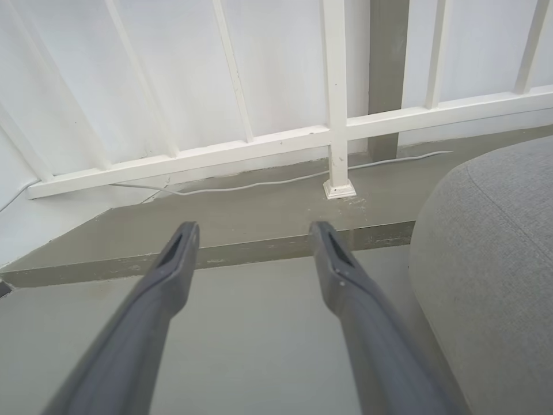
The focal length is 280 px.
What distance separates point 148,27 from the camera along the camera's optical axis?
70.6 cm

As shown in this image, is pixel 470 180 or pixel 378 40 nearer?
pixel 470 180

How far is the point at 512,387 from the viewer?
264 mm

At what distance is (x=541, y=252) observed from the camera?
0.26m

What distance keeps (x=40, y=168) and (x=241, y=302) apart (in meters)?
0.65

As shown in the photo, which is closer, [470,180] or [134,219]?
[470,180]

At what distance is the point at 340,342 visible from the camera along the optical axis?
52.7 centimetres

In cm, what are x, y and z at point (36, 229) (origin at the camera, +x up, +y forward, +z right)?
(-6.6, 76.2, -72.4)

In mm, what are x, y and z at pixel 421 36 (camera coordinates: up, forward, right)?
(425, 727, 359)

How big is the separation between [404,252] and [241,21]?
2.290 ft

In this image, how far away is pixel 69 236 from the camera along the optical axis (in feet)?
2.66

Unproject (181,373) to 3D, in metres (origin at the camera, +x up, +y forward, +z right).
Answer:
(-0.318, 0.517, -0.180)

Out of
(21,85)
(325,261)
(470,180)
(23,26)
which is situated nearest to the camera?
(325,261)

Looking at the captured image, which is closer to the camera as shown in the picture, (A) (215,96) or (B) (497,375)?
(B) (497,375)

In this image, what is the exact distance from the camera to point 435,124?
0.65m

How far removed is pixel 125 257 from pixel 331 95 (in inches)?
24.91

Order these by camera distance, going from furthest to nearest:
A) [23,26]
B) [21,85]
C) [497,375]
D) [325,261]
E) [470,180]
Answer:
1. [21,85]
2. [23,26]
3. [470,180]
4. [497,375]
5. [325,261]

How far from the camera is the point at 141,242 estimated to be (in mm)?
732

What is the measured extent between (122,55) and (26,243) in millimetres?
628

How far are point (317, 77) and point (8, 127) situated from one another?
0.82 metres

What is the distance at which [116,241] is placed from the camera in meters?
0.76

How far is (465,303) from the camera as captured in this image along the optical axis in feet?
1.06

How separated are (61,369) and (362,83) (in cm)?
105.2
